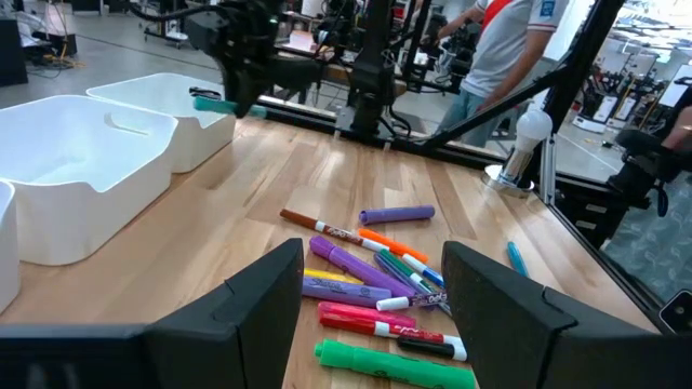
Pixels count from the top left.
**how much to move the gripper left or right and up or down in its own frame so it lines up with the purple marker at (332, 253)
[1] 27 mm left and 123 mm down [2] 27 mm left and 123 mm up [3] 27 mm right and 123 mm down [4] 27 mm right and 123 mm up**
[1]

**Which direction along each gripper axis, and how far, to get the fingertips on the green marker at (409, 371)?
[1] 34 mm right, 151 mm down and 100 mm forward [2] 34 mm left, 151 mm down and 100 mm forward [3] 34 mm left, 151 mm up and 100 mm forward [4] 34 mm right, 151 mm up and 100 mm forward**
[1]

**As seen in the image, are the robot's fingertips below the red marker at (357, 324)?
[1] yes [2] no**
[2]

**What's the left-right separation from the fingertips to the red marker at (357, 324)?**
3 mm left.

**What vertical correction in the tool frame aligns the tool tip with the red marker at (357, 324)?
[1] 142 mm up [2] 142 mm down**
[2]

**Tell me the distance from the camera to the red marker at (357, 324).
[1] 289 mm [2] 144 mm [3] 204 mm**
[1]

